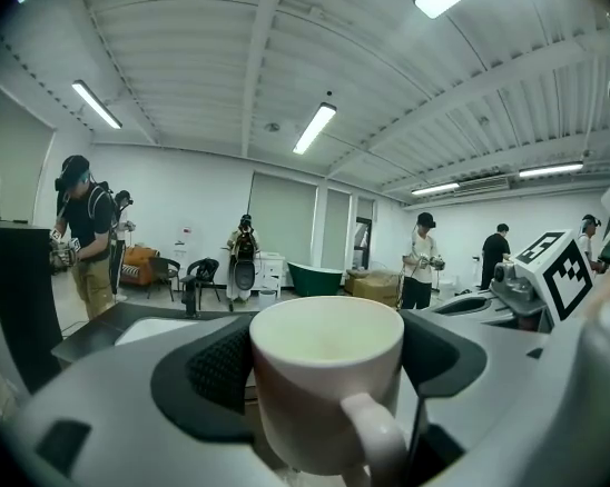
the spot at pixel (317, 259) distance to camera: 4.05 m
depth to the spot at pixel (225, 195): 3.30 m
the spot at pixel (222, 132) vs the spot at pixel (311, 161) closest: The spot at pixel (222, 132)
